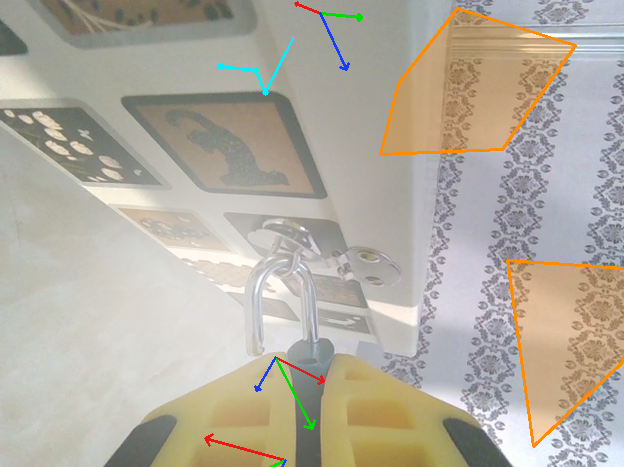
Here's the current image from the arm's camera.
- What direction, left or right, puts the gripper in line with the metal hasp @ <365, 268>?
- Right.
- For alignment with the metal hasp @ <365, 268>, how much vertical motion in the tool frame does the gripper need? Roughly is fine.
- Up: 3 centimetres.
